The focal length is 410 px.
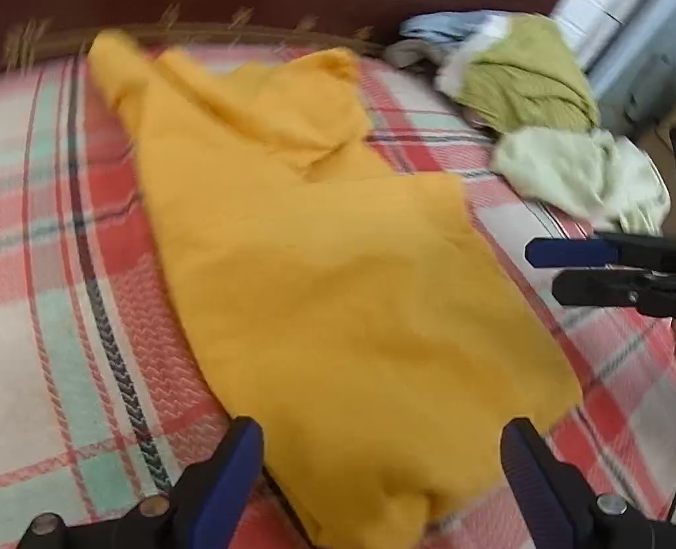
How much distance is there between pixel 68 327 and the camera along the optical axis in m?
0.155

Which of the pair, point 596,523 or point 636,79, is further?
point 636,79

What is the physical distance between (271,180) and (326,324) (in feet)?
0.292

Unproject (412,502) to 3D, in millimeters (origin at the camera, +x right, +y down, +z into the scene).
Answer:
(28, 91, 144)

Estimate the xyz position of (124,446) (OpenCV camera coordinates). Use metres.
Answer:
(-0.086, 0.063, 0.134)

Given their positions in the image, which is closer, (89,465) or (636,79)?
(89,465)

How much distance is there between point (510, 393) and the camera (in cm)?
19.9

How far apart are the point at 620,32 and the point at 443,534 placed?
1013mm

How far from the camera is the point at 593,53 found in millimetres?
677

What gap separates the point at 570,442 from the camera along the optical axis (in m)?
0.210

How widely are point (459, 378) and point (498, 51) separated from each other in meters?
0.415

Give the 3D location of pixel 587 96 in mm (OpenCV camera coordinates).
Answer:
(337, -264, 457)

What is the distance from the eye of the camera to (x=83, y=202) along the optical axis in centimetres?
19.7

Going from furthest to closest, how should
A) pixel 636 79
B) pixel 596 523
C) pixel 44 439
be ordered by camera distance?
pixel 636 79 → pixel 44 439 → pixel 596 523

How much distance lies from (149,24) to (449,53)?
321 millimetres

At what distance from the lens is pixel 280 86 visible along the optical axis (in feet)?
0.838

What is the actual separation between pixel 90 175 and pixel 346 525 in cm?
23.1

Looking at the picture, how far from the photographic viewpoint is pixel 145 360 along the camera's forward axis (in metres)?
0.160

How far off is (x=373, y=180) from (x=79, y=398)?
20.9cm

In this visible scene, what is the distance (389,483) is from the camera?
0.476 ft

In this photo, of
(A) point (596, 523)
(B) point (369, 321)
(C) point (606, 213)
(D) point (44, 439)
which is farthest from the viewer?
(C) point (606, 213)

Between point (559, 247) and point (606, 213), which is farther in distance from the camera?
point (606, 213)

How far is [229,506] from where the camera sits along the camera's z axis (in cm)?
8.1
